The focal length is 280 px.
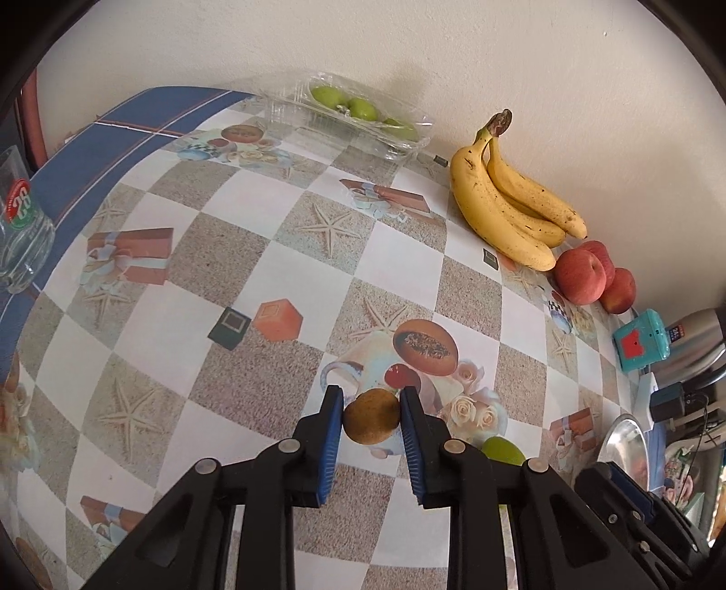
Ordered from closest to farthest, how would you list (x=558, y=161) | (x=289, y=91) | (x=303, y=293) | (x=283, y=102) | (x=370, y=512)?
(x=370, y=512)
(x=303, y=293)
(x=283, y=102)
(x=289, y=91)
(x=558, y=161)

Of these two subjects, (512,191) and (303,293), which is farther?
(512,191)

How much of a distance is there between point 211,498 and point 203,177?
0.247 meters

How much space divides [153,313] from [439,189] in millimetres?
312

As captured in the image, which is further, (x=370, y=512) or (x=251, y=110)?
(x=251, y=110)

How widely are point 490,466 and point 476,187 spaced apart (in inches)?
10.46

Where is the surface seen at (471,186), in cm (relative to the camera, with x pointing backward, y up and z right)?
(-24.9, 13.6, 10.6)

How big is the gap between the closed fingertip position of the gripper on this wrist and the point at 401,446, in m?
0.060

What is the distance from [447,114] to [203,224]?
325mm

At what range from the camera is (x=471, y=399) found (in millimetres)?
192

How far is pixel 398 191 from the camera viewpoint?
0.879 feet

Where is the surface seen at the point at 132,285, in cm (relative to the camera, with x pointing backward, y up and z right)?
(-14.4, 2.5, -16.6)

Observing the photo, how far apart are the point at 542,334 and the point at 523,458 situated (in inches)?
5.56

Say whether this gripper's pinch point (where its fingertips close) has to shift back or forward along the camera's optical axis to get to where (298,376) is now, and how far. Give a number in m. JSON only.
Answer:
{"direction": "forward", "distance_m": 0.032}

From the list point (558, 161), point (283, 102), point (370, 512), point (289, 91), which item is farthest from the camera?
point (558, 161)

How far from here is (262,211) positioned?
0.198 m

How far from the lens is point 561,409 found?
0.715ft

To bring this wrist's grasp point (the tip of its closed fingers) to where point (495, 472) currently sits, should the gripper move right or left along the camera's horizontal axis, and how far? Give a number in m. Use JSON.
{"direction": "right", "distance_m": 0.038}

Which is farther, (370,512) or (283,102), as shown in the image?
(283,102)

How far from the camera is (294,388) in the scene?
15.8cm

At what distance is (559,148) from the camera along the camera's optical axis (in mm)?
263

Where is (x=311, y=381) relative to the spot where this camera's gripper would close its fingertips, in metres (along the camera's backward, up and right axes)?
(-0.033, -0.002, -0.034)

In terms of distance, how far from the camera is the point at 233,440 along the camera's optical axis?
0.439 feet

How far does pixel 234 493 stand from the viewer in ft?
0.207

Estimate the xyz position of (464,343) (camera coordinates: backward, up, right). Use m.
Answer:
(-0.210, -0.019, 0.076)

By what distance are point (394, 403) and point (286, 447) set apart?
0.196ft

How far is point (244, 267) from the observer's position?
0.583 feet
